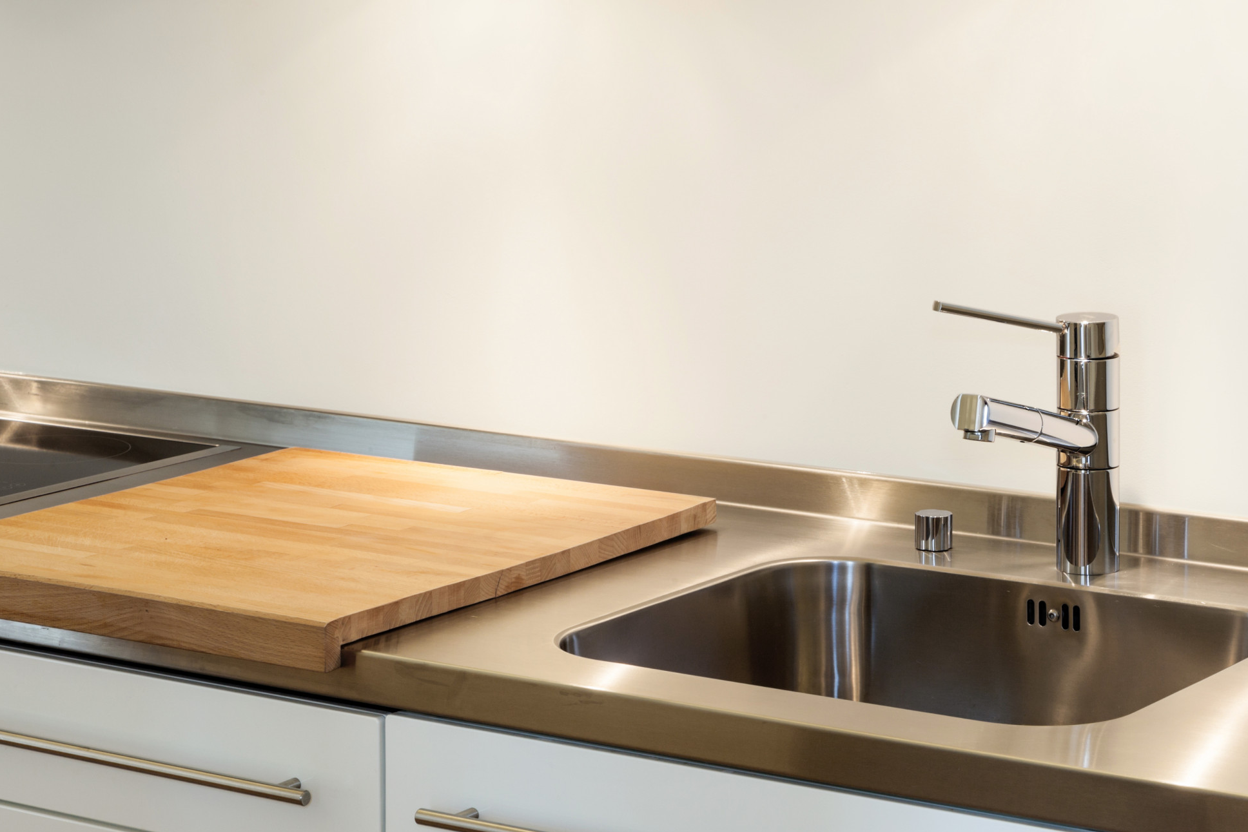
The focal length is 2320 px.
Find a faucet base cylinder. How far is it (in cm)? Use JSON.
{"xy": [1087, 521], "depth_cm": 177.5}
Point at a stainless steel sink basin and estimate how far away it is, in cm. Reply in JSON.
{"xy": [936, 639], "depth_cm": 181.4}
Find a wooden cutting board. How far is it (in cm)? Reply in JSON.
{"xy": [280, 553], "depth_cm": 174.7}
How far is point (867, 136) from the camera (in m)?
1.896
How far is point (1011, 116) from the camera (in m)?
1.835
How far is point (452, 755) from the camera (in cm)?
156.1
